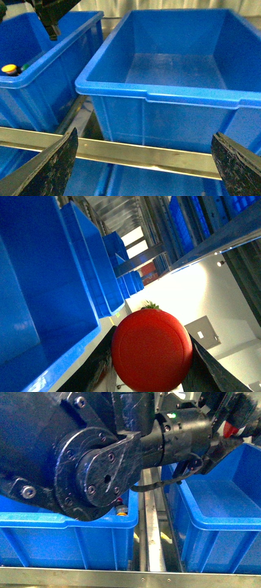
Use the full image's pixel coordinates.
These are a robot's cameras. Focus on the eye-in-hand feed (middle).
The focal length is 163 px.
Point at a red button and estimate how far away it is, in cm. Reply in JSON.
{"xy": [152, 345], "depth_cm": 7.4}
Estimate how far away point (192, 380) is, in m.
0.073
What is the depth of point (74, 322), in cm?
40.6
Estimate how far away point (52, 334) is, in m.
0.412
